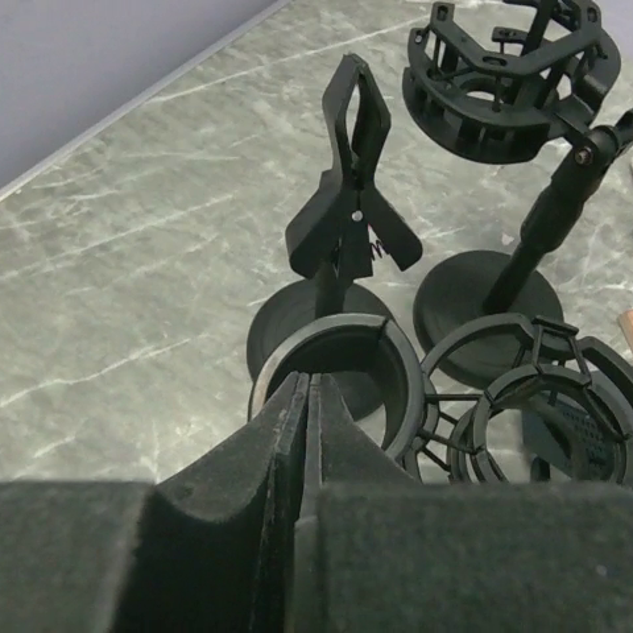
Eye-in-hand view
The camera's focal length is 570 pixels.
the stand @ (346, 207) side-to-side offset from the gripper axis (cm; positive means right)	+1
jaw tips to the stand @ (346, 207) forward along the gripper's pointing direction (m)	0.08
